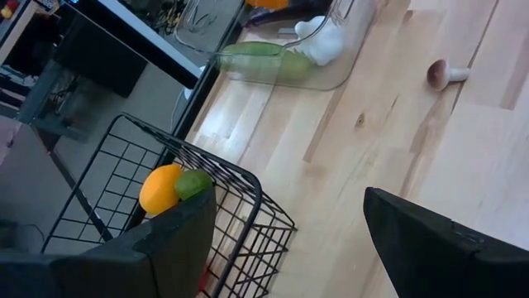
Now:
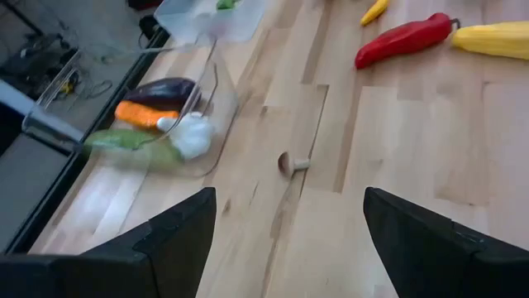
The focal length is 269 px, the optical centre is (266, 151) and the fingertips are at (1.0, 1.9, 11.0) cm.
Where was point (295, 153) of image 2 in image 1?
[449, 63]
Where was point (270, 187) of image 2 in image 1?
[413, 101]
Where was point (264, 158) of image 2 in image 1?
[407, 69]
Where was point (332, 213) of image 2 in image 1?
[496, 132]
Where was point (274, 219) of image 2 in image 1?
[416, 134]
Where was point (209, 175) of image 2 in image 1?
[340, 88]
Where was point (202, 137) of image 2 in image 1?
[339, 40]
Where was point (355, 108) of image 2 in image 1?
out of view
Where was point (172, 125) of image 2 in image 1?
[318, 24]
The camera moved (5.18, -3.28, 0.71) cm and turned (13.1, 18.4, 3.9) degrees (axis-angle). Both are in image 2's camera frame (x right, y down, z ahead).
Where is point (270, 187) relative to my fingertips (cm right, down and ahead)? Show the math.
Match in image 1: (413, 101)
Lens distortion: small
Corrected for the turn = (413, 101) rotated by (-13.1, -18.4, -3.9) degrees = (312, 160)
Shift in x = 312 - 270 = 42 px
Pixels from centre = 312 - 266 = 46 px
Depth = (focal length · move right - pixels from centre · move ahead) / shift = (269 · 5.18 - 46 · 0.71) / 42 = (1393.42 - 32.66) / 42 = 1360.76 / 42 = 32.4 cm
Right of the camera = (x - centre x) · depth / focal length = (270 - 266) · 32.4 / 269 = 0.5 cm
Down from the camera = (y - centre y) · depth / focal length = (187 - 151) · 32.4 / 269 = 4.3 cm
From the fingertips = (right, down, depth) - fingertips = (0.5, 4.3, 32.4) - (1.0, 1.9, 11.0) = (-0.5, 2.4, 21.4) cm
Is that point where the fingertips would close? no
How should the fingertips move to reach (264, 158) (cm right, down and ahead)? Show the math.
Match in image 1: (407, 69)
Lens distortion: small
Corrected for the turn = (407, 69) rotated by (-13.1, -18.4, -3.9) degrees = (303, 133)
Shift in x = 303 - 264 = 39 px
Pixels from centre = 303 - 266 = 37 px
Depth = (focal length · move right - pixels from centre · move ahead) / shift = (269 · 5.18 - 37 · 0.71) / 39 = (1393.42 - 26.27) / 39 = 1367.15 / 39 = 35.1 cm
Right of the camera = (x - centre x) · depth / focal length = (264 - 266) · 35.1 / 269 = -0.3 cm
Down from the camera = (y - centre y) · depth / focal length = (158 - 151) · 35.1 / 269 = 0.9 cm
From the fingertips = (right, down, depth) - fingertips = (-0.3, 0.9, 35.1) - (1.0, 1.9, 11.0) = (-1.3, -1.0, 24.1) cm
Is that point where the fingertips would close? no
